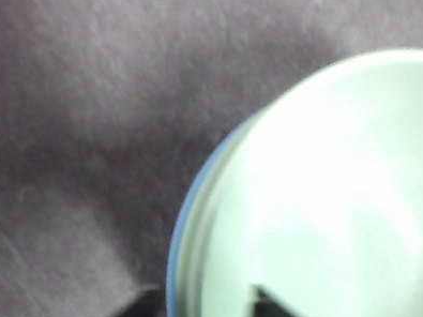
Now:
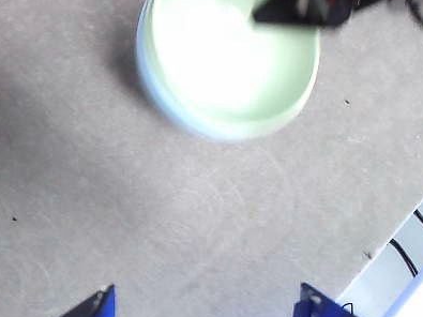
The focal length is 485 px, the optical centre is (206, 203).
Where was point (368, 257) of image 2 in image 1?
out of view
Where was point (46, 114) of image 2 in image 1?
out of view
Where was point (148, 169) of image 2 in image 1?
hidden
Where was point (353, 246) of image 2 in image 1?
out of view
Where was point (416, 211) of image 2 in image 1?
out of view
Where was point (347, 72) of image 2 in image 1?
out of view
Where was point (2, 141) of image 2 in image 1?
out of view
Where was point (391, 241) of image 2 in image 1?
out of view
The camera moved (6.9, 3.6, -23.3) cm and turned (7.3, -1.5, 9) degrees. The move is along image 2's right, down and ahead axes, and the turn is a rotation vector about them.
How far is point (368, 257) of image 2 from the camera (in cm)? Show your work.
Same point in image 1: out of view, so can't triangulate
Estimated depth ≈ 47.5 cm
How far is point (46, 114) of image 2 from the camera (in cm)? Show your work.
Same point in image 1: out of view, so can't triangulate
Estimated depth ≈ 44.1 cm
